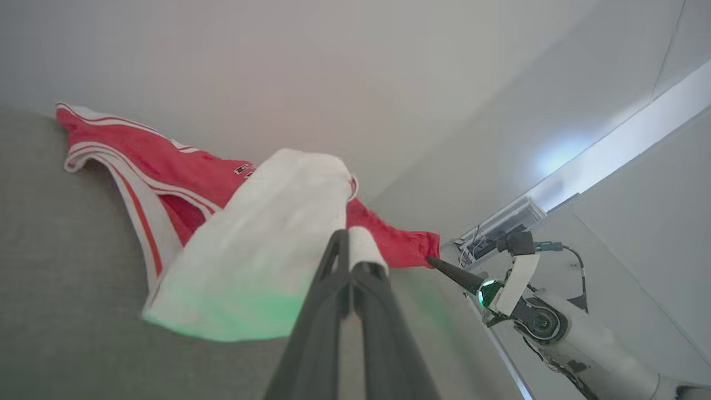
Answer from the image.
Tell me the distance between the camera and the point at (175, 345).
Approximately 16 cm
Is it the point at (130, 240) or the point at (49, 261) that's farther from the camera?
The point at (130, 240)
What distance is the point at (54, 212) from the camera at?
Approximately 17 cm
